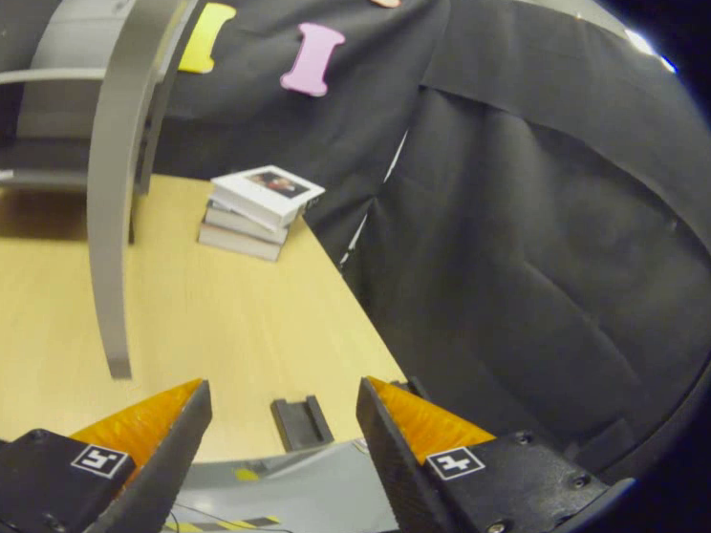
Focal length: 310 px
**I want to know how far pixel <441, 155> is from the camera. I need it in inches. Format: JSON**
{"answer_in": 36.9}

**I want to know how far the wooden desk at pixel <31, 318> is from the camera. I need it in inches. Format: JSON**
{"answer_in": 7.7}

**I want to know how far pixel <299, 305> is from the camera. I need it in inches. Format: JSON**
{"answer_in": 18.5}

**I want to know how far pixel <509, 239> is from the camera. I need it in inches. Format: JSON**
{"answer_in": 31.4}

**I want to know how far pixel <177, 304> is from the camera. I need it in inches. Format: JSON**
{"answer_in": 13.8}

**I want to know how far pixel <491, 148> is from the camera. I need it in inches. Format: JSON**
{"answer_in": 31.9}

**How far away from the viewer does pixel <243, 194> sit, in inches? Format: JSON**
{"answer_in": 18.9}

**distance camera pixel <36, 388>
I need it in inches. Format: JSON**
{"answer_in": 5.7}

